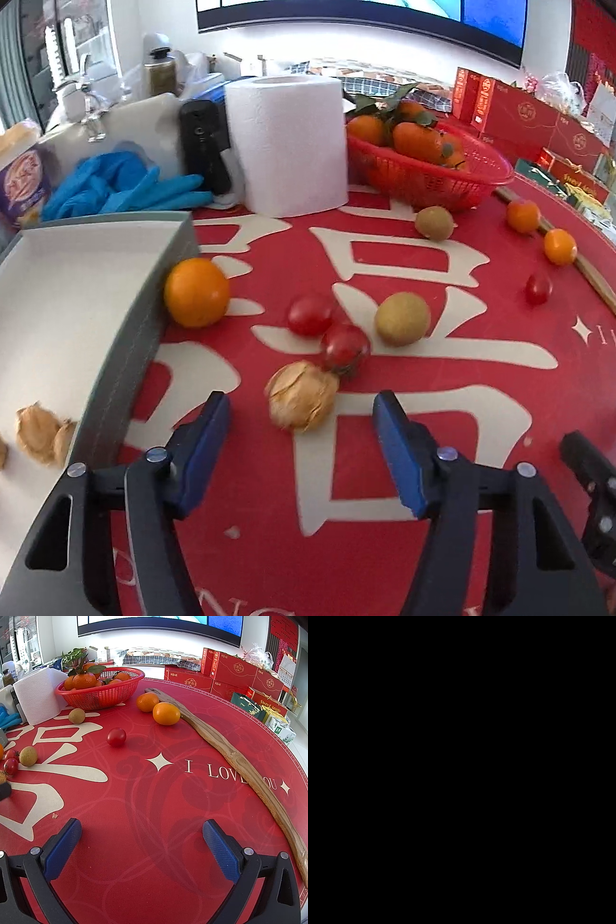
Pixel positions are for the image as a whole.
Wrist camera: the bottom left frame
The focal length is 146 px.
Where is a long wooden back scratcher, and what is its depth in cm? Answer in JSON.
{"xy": [231, 757], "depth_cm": 15.0}
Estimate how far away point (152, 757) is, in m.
0.16
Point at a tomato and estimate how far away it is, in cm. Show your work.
Position in the image: (116, 737)
Endpoints: (111, 746), (121, 728)
Apparent span = √((121 − 111)² + (746 − 728)²) = 21 px
Real span ≈ 2.3 cm
Distance = focal length × real span / apparent span = 146 × 2.3 / 21 = 16.0 cm
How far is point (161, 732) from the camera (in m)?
0.19
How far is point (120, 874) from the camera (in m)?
0.09
